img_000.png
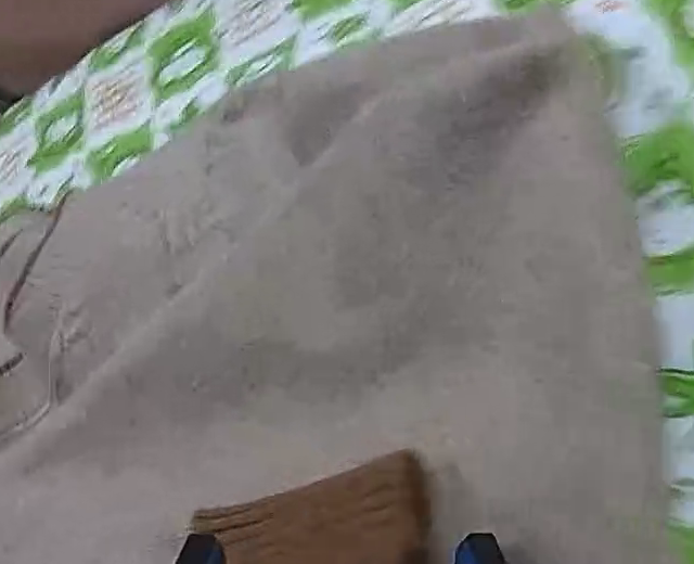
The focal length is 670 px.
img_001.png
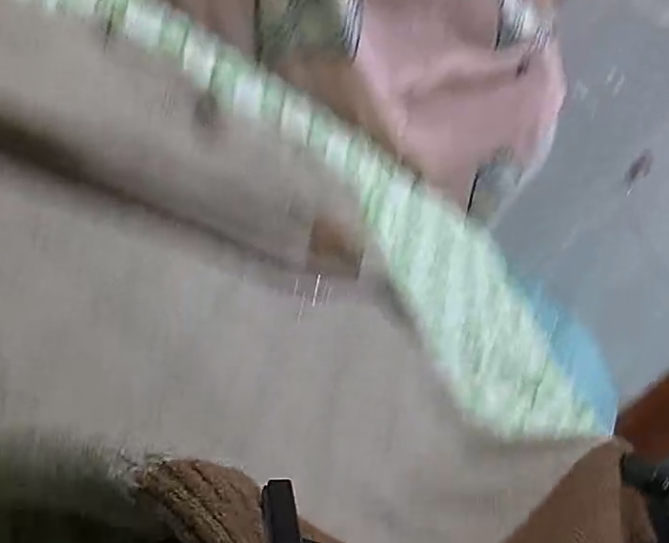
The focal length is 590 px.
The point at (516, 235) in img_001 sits 1.844 metres from the camera.
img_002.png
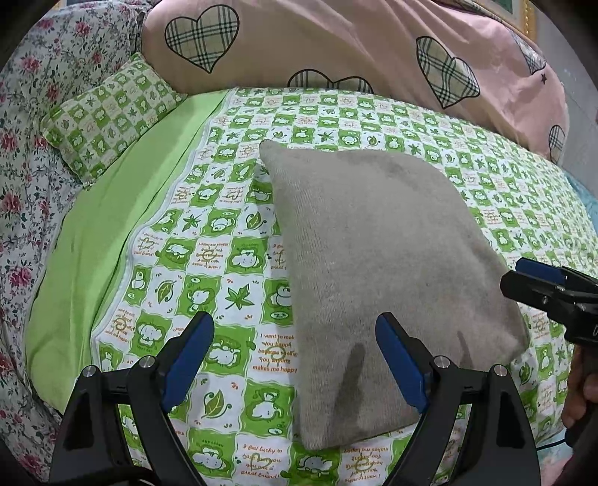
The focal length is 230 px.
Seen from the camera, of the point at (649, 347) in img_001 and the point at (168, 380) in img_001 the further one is the point at (649, 347) in img_001.
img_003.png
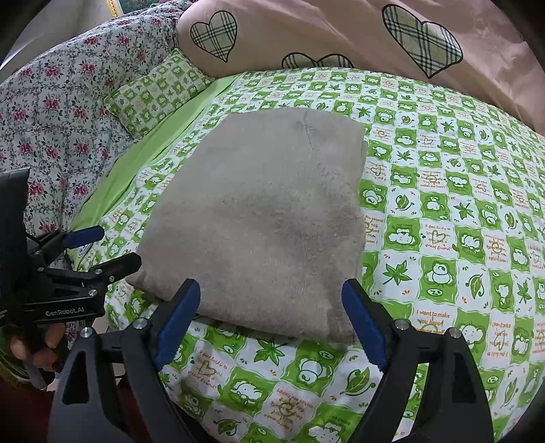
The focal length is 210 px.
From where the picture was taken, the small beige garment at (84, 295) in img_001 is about 0.292 metres away.
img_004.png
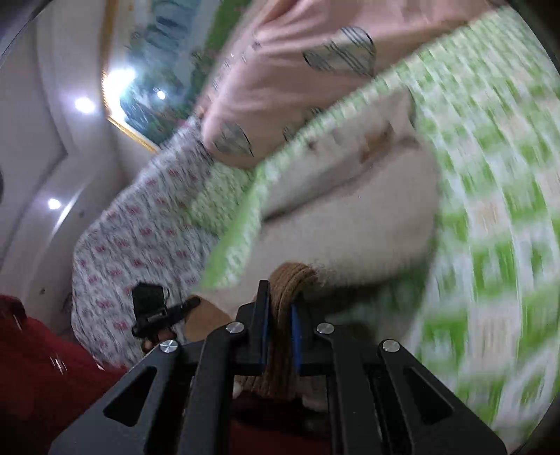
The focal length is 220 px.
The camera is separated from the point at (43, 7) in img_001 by 0.456 metres.
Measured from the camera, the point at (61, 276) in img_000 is 0.253 metres away.
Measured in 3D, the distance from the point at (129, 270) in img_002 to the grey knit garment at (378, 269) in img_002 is 0.271 metres.
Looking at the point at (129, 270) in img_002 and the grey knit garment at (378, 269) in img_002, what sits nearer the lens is the grey knit garment at (378, 269) in img_002.
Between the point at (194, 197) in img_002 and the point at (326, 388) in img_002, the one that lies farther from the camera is the point at (194, 197) in img_002.
